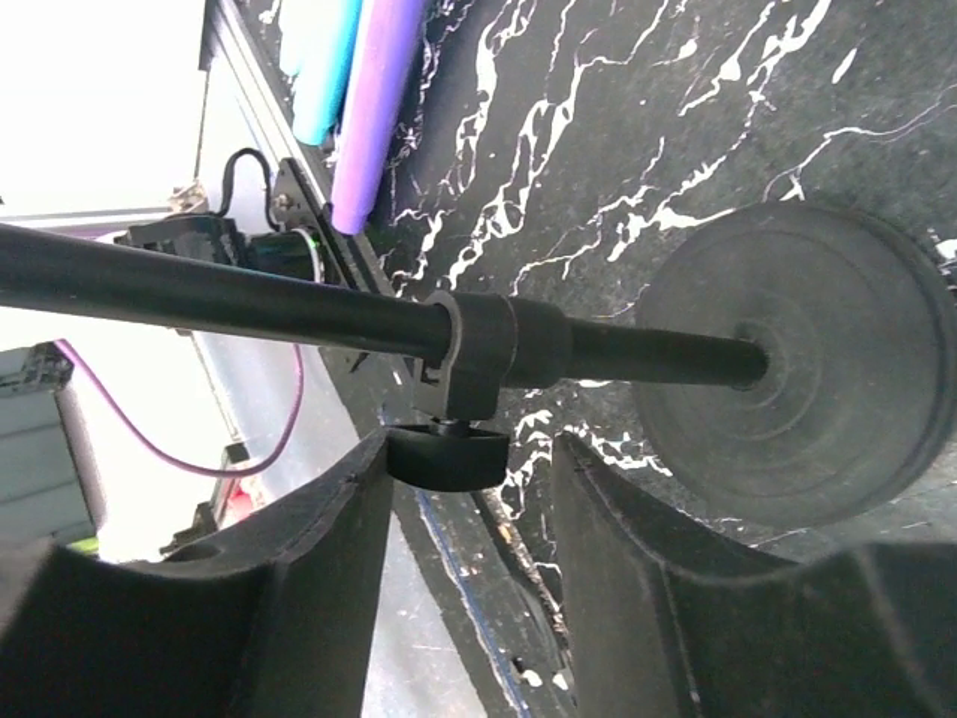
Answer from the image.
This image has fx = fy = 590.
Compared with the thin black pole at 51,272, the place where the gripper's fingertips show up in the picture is lower.
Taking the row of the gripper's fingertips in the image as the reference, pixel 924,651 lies below it.
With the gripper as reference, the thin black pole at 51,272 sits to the left.
